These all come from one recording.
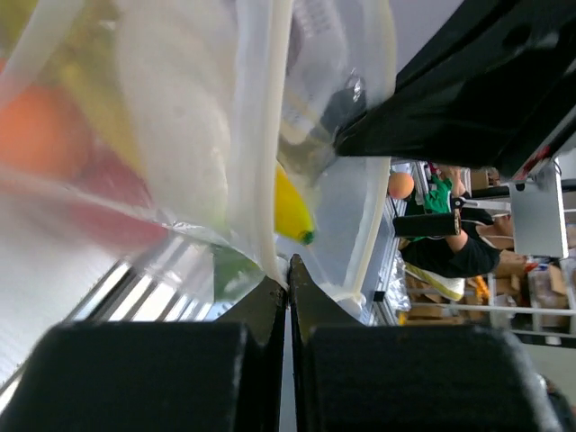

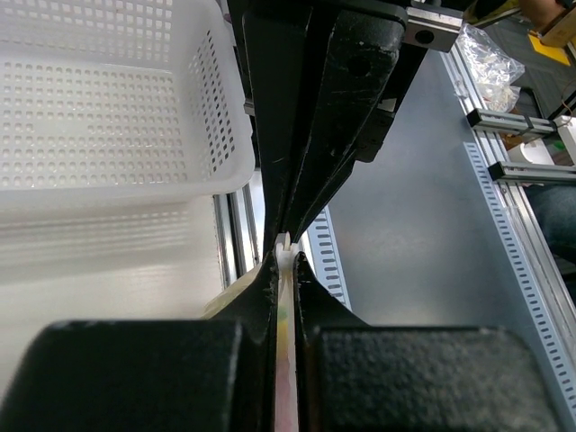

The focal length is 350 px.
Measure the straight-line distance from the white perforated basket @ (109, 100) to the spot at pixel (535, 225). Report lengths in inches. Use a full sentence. Between the white perforated basket @ (109, 100) and the spot at pixel (535, 225), the distance is 29.7 in.
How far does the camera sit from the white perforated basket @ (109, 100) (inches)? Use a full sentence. From the lens, the white perforated basket @ (109, 100) is about 16.7 in away.
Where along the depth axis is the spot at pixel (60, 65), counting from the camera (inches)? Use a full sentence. Measured from the camera, the spot at pixel (60, 65) is 16.3 in away.
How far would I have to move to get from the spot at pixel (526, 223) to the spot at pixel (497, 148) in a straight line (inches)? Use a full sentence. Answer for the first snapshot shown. Between the spot at pixel (526, 223) and the spot at pixel (497, 148), the distance is 39.4 in.
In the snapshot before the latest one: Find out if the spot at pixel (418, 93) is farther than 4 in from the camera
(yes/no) Yes
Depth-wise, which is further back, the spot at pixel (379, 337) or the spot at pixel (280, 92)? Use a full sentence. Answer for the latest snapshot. Between the spot at pixel (379, 337) and the spot at pixel (280, 92), the greater distance from the camera belongs to the spot at pixel (280, 92).
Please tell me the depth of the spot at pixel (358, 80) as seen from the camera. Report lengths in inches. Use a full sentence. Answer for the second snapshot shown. From the lens, the spot at pixel (358, 80) is about 4.9 in away.
